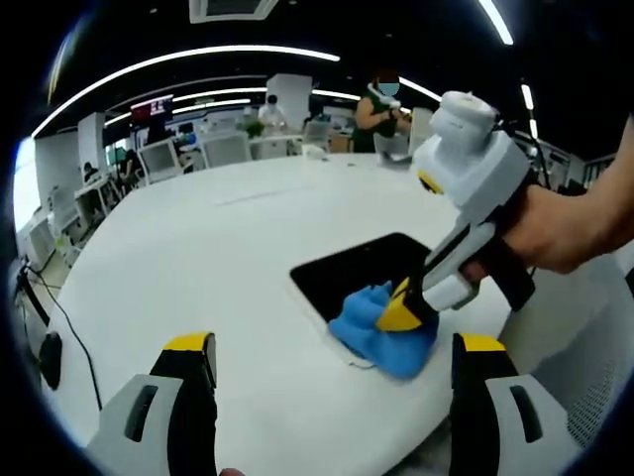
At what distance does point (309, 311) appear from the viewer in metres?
0.222

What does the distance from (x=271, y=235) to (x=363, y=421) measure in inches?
12.28

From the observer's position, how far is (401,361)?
0.153 meters

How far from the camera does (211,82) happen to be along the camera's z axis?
351.4 cm

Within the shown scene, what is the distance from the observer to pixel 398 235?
371 millimetres

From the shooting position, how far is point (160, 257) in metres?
0.283

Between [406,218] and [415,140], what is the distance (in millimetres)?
959

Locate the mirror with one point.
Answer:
[362, 277]

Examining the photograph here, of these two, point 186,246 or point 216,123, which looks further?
point 216,123

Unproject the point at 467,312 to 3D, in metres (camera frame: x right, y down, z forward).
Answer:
(0.176, 0.089, 0.217)

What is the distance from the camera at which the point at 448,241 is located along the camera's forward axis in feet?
0.536

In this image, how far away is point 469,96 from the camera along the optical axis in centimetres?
8.7

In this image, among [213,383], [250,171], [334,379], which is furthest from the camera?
[250,171]

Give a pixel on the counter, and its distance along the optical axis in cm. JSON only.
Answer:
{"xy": [198, 277], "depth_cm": 25.4}

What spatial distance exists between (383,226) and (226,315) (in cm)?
32.2

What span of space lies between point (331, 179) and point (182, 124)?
5718mm

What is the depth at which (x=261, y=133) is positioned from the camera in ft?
9.745

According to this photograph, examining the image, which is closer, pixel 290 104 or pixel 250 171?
pixel 250 171

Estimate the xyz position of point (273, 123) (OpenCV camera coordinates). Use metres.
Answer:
(-1.046, -2.264, 3.431)

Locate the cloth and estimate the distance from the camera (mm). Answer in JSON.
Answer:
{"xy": [398, 353], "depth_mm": 158}
